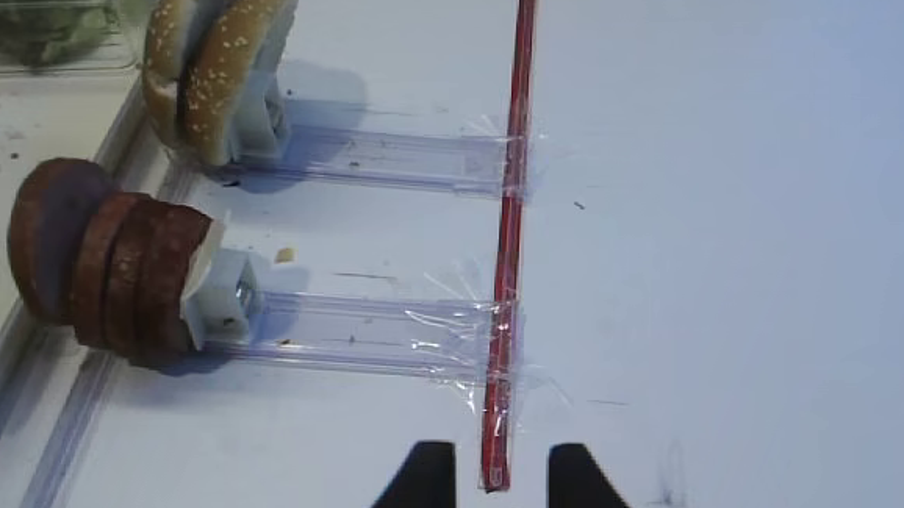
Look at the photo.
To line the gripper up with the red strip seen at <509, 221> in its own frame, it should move 0.005 m to the right and 0.045 m down.
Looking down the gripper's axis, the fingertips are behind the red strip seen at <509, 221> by 0.279 m.
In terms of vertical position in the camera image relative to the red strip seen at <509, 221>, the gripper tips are further down.
